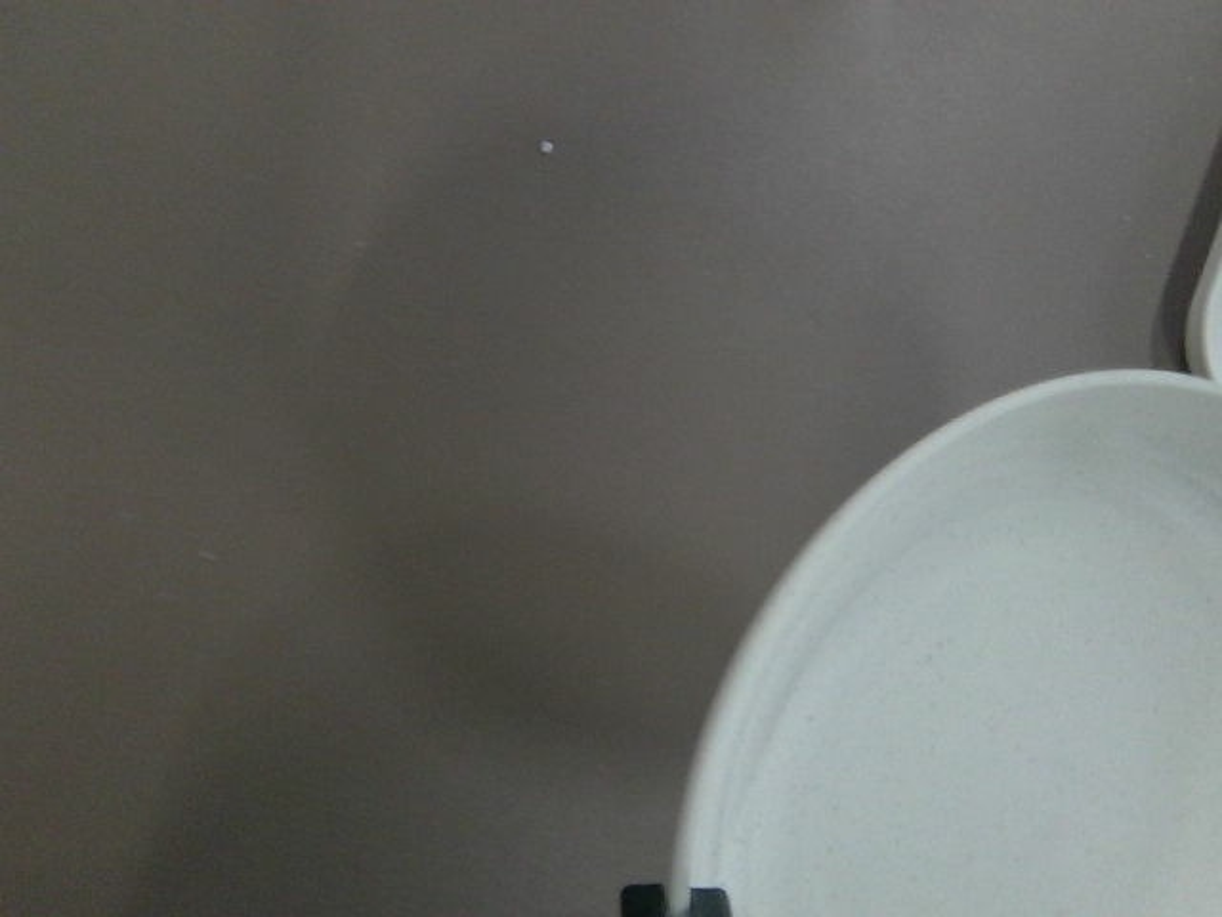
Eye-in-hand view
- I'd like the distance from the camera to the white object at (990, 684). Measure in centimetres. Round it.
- About 19 cm.
